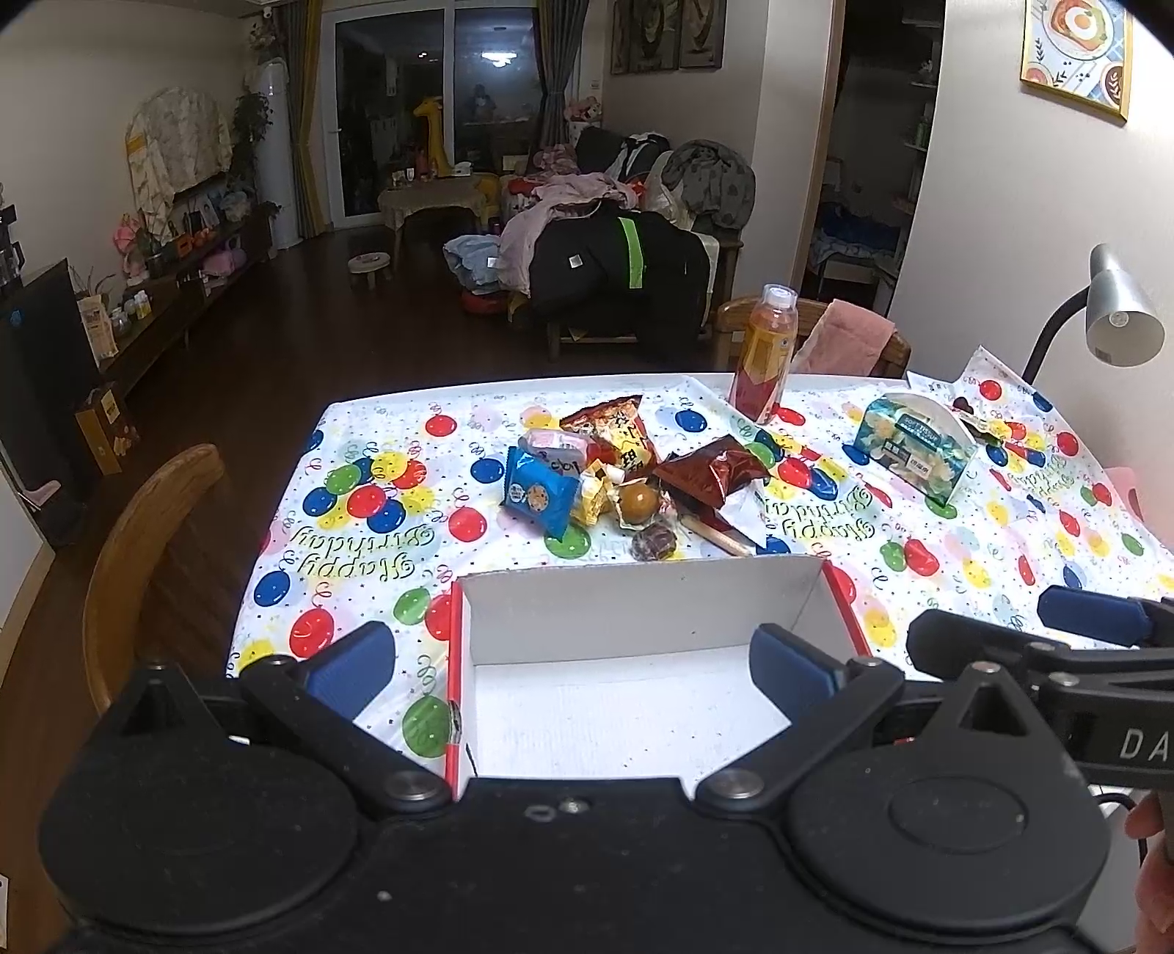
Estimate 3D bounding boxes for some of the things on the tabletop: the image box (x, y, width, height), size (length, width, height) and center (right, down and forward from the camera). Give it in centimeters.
blue snack packet: [503, 446, 76, 93], [8.3, 3.5, 5.5], [-4.9, 2.0, 53.9] cm

